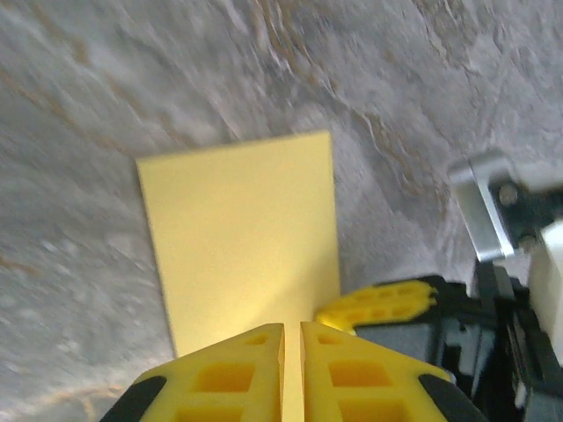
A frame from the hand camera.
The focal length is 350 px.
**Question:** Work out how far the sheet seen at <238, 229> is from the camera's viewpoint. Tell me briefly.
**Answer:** 0.155 metres.

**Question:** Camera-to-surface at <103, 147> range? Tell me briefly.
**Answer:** 0.116 metres.

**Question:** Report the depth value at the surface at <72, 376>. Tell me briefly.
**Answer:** Roughly 0.121 metres from the viewpoint.

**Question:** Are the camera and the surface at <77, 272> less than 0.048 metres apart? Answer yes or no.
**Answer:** no

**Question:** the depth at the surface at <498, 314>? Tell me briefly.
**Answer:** It's roughly 0.149 metres from the lens.

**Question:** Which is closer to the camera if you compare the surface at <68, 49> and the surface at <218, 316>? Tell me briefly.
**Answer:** That would be the surface at <68, 49>.

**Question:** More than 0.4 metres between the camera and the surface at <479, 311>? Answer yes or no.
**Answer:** no

